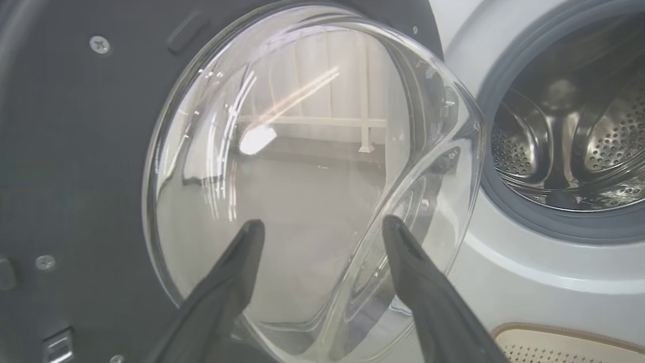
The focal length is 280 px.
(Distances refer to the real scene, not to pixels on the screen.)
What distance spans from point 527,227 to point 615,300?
0.16 metres

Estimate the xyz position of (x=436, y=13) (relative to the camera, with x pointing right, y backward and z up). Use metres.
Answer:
(0.138, -0.326, 0.204)

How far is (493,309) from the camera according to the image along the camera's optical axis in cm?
49.2

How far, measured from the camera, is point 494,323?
502 millimetres

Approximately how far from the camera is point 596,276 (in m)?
0.40

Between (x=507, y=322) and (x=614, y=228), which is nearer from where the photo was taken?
(x=614, y=228)

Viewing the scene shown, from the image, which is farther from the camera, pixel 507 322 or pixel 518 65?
pixel 507 322

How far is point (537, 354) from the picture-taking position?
454 mm

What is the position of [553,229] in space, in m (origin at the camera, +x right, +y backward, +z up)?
(0.342, -0.399, -0.071)

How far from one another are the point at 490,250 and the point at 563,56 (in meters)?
0.42

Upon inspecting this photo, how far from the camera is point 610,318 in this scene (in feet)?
1.30

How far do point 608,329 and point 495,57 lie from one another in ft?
1.49

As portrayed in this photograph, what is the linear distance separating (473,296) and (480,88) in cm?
36.8

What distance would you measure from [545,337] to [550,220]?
0.21 m

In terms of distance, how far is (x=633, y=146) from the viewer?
0.52 meters

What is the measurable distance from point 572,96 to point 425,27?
1.671 feet

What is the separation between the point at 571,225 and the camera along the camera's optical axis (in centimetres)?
38.7

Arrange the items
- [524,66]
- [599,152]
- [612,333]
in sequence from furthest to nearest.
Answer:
[599,152] → [612,333] → [524,66]

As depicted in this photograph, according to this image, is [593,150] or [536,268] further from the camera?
[593,150]

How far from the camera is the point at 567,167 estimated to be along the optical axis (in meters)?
0.61

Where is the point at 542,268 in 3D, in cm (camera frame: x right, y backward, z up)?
(34.8, -42.9, -13.8)

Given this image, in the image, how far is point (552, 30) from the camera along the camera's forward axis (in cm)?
29.4

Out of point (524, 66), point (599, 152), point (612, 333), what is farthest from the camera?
point (599, 152)
